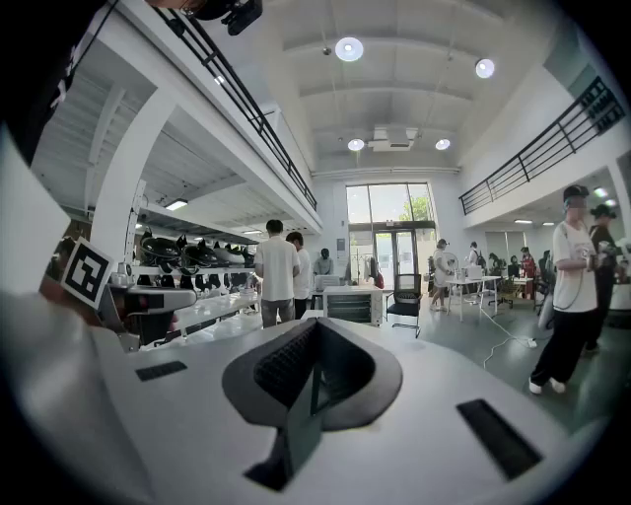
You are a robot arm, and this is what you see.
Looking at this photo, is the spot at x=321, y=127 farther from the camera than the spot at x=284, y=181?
yep

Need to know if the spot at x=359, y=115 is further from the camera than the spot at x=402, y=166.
nope

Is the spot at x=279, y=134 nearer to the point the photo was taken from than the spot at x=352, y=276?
yep

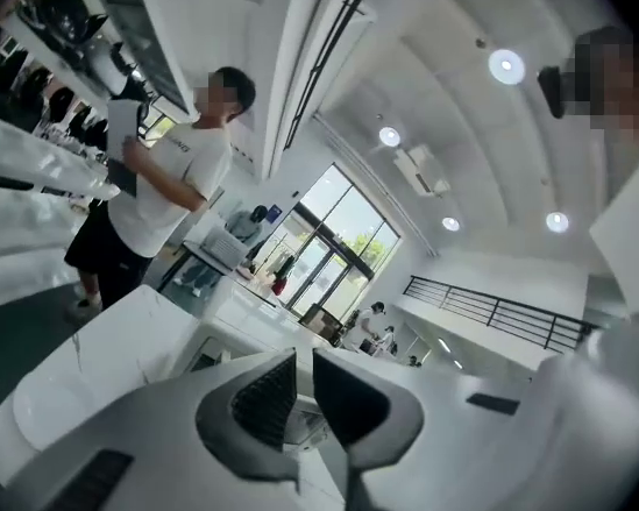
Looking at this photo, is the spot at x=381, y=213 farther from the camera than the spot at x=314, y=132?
yep

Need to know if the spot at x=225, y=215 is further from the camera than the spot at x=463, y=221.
nope

